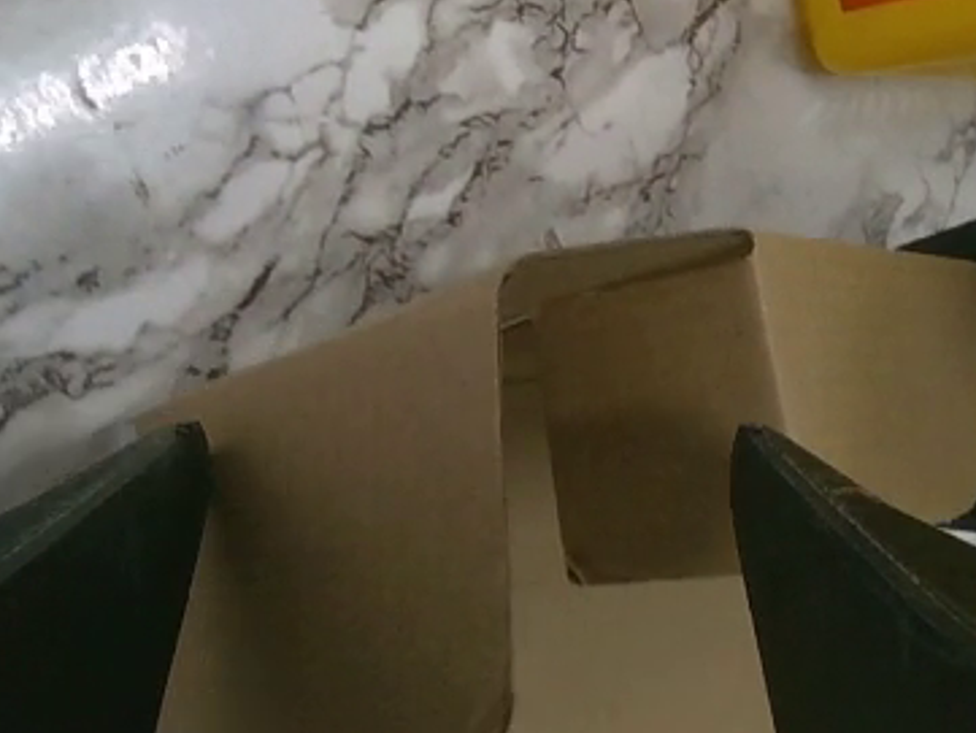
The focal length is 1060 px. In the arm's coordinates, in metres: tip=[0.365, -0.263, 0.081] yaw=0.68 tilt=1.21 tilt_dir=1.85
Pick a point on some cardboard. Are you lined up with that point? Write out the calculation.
Cardboard: pixel (469, 588)
Spot straight below the gripper: (231, 458)
Gap right in the picture: about -0.018 m, after correcting for the viewing angle (in raw pixels, the point is right of the landing spot)
Gap up in the picture: about -0.016 m
Picture right, in the arm's axes = (cos(yaw), sin(yaw)) = (cos(0.68), sin(0.68)) = (0.778, 0.629)
Picture up, in the arm's axes = (-sin(yaw), cos(yaw)) = (-0.629, 0.778)
Move = gap right * picture right + gap up * picture up = -0.018 * (0.778, 0.629) + (-0.016) * (-0.629, 0.778) = (-0.004, -0.024) m
Goal = tip + move = (0.365, -0.263) + (-0.004, -0.024) = (0.361, -0.287) m
Distance to move = sqrt((-0.004)^2 + (-0.024)^2) = 0.024 m
Lined up (within 0.02 m)? 0.024 >= 0.02, so no
